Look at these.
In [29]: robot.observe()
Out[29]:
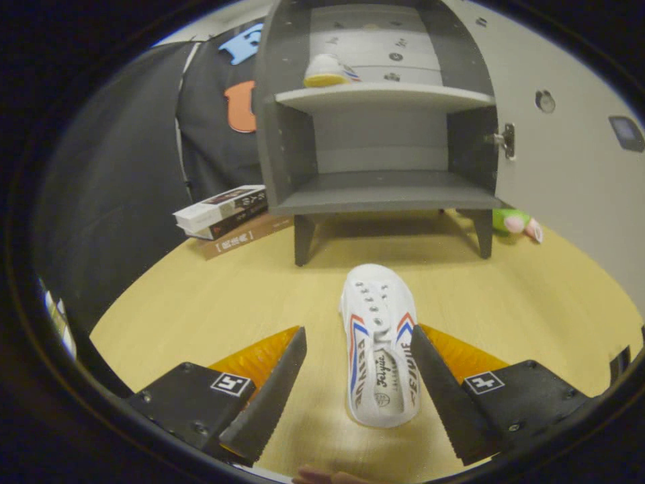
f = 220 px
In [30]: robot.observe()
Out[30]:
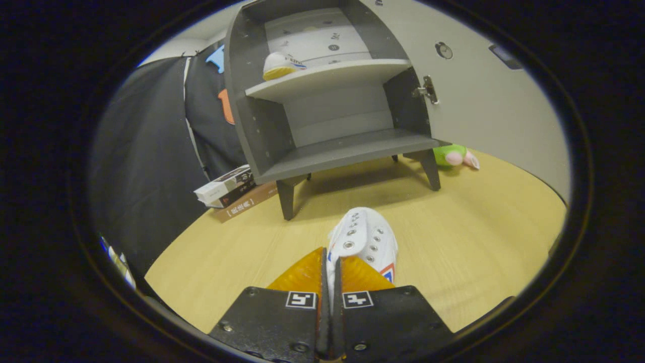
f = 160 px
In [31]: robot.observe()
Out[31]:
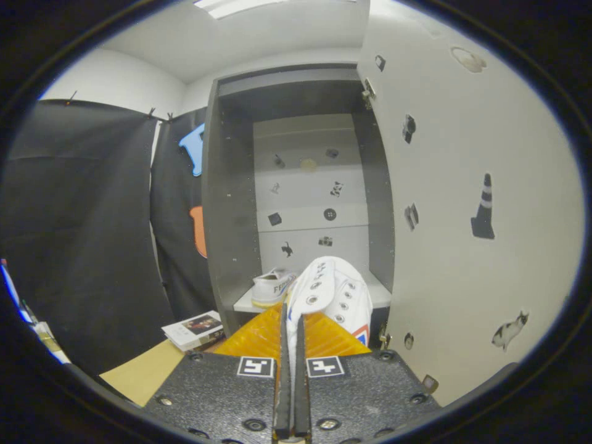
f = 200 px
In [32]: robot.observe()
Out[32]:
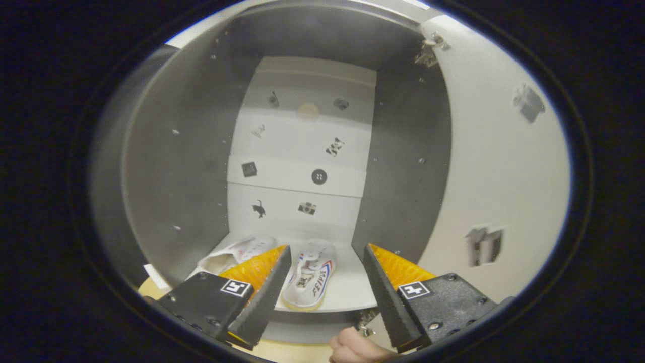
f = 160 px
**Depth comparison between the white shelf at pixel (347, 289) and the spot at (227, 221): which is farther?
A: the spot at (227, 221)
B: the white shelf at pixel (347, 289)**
A

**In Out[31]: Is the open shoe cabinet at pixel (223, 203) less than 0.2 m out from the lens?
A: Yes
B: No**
B

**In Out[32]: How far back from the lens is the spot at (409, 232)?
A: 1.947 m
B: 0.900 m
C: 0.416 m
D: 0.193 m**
D

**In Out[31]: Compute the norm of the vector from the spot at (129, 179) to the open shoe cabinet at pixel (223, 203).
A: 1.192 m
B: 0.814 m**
B

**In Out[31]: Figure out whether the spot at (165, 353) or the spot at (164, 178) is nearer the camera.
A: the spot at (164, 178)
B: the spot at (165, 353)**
B

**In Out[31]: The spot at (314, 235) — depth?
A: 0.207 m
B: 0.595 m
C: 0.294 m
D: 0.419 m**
B

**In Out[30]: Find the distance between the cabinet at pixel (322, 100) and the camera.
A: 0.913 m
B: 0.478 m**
B

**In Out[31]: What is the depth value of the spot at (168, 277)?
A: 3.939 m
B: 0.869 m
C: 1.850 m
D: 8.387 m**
B

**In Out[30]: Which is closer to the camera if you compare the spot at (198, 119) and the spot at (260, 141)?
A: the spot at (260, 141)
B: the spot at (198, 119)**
A

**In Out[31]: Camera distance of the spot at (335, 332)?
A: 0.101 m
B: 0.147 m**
A

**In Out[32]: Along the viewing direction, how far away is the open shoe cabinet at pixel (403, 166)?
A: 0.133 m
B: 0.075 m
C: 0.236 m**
C

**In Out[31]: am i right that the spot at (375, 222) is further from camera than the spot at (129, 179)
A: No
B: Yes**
A

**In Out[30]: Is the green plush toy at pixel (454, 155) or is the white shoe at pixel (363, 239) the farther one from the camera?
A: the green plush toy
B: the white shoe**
A

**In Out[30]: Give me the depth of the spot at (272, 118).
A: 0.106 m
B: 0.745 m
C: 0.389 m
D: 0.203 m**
C

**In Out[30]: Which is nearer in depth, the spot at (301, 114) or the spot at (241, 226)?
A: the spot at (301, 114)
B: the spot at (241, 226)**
B

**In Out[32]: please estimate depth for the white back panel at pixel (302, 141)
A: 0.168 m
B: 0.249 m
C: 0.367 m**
C

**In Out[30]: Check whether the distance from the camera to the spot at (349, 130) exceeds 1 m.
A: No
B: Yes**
A

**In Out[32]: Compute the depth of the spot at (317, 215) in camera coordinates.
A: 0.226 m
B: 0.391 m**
B

